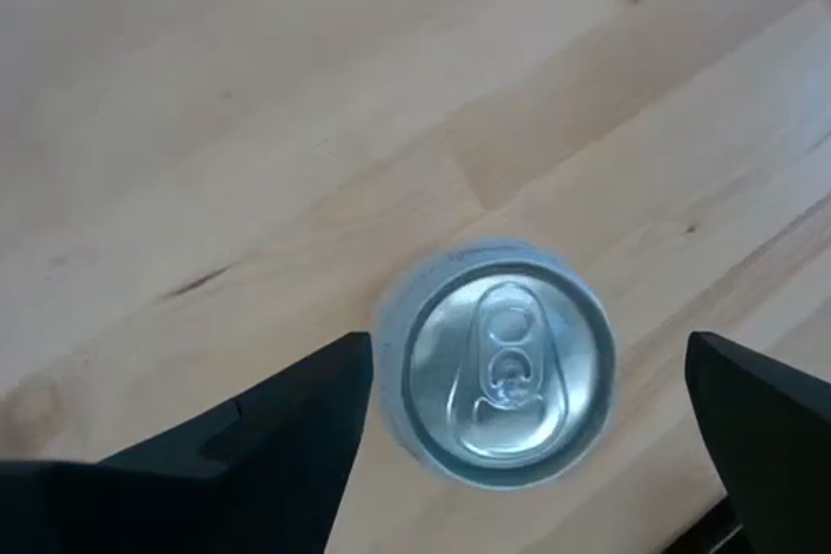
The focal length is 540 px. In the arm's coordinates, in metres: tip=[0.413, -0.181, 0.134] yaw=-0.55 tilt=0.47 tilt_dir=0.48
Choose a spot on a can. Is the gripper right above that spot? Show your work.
Can: at (507, 360)
Where the gripper would land: (498, 345)
Gap right in the picture ~ 0.002 m
Gap up in the picture ~ -0.003 m
Picture right, in the arm's axes = (cos(yaw), sin(yaw)) = (cos(-0.55), sin(-0.55)) = (0.853, -0.523)
Picture up, in the arm's axes = (-sin(yaw), cos(yaw)) = (0.523, 0.853)
Move = gap right * picture right + gap up * picture up = 0.002 * (0.853, -0.523) + (-0.003) * (0.523, 0.853) = (0.000, -0.004) m
Target = tip + move = (0.413, -0.181) + (0.000, -0.004) = (0.413, -0.185) m
Length of the move = sqrt(0.000**2 + (-0.004)**2) = 0.004 m
Lined up (within 0.02 m)? 0.004 < 0.02, so yes
